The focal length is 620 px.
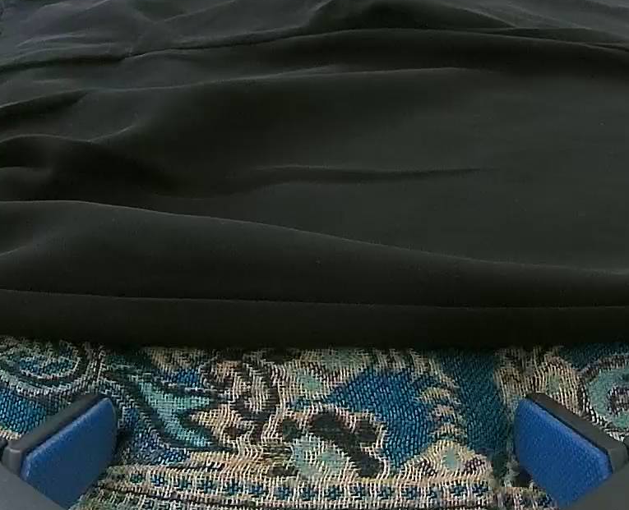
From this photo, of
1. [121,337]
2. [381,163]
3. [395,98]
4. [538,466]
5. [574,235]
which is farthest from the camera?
[395,98]

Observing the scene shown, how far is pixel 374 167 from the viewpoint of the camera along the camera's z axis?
22.9 centimetres

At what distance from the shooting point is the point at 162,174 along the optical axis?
21.2 centimetres

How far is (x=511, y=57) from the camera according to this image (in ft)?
0.980

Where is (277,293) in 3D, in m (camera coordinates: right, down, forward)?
(-0.010, 0.010, 0.163)

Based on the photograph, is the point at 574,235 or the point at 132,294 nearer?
the point at 132,294

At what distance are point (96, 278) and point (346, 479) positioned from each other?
0.088 m

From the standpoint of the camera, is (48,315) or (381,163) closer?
(48,315)

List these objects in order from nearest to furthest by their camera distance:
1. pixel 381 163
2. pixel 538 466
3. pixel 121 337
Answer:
pixel 538 466 → pixel 121 337 → pixel 381 163

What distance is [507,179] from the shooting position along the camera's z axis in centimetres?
22.3

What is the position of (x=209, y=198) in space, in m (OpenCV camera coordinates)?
(-0.037, -0.020, 0.211)

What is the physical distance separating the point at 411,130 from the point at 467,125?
26 mm

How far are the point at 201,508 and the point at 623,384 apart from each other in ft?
0.372

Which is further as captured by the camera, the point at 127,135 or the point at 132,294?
the point at 127,135

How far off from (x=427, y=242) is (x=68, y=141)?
0.131 m

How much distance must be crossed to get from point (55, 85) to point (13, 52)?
3.61 inches

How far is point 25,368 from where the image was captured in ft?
0.511

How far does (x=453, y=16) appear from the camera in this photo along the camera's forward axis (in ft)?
1.008

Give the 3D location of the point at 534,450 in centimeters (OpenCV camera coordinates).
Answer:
(4.7, 4.2, 12.1)

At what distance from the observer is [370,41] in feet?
0.984

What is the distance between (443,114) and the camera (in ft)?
0.860

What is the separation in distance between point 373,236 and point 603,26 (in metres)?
0.314

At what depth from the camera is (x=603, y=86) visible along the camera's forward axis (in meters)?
0.290
